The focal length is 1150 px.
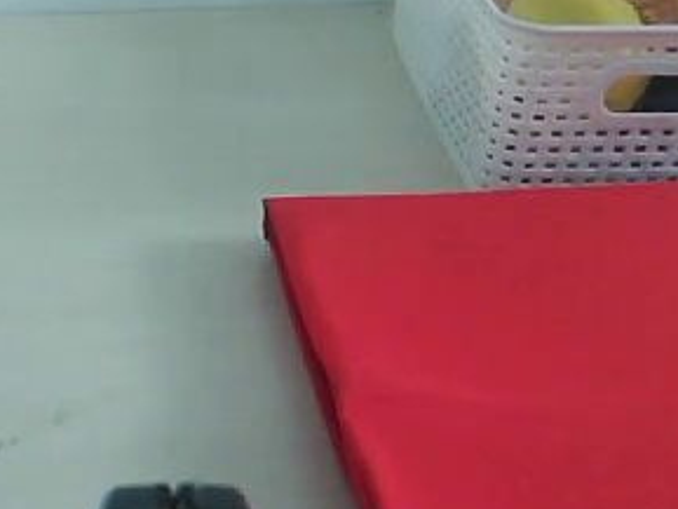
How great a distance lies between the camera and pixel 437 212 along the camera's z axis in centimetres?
46.2

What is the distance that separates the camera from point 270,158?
54.1 cm

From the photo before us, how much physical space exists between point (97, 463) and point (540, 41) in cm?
23.4

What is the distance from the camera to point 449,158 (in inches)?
21.87

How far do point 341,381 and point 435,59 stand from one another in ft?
0.80

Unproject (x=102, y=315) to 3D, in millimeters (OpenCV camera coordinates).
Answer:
(-90, 23, 431)

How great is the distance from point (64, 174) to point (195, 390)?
6.15 inches

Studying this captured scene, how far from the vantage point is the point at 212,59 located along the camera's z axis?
0.62 meters

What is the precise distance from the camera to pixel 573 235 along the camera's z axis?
45.9 cm

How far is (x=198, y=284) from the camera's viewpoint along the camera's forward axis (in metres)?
0.45

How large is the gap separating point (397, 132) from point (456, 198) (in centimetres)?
10.7

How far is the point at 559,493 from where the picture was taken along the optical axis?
35.3 centimetres

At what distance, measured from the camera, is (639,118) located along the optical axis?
49.3 centimetres

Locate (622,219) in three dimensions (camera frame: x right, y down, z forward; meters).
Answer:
(0.109, -0.014, 0.472)

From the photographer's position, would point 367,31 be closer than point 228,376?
No

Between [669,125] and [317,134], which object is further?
[317,134]

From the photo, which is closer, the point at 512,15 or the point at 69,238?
the point at 69,238

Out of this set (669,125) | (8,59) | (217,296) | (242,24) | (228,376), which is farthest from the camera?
(242,24)

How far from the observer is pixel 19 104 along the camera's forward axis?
563 mm

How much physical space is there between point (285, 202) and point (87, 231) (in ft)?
0.28

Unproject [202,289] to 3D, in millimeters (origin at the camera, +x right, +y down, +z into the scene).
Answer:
(-53, 14, 450)

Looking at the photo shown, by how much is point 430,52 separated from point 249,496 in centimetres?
28.5

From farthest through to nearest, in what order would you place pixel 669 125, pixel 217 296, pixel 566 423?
pixel 669 125
pixel 217 296
pixel 566 423
